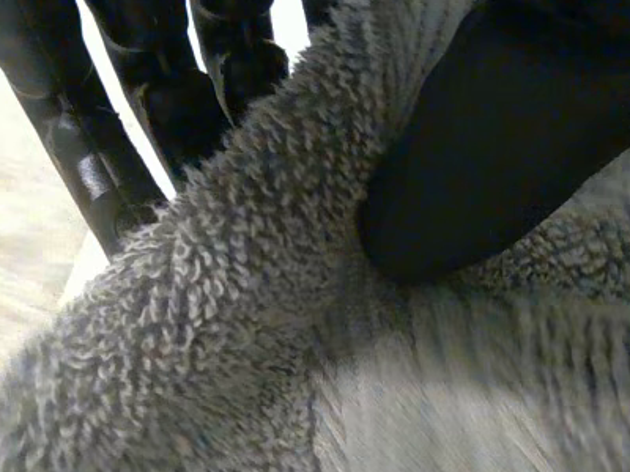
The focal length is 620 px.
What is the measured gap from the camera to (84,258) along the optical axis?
1.920 feet

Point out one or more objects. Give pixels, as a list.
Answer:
- towel (446, 455)

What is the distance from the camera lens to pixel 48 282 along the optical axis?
0.573m

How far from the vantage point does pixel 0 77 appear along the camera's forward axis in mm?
576

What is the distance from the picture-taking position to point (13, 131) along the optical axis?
1.887ft

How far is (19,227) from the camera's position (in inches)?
22.26
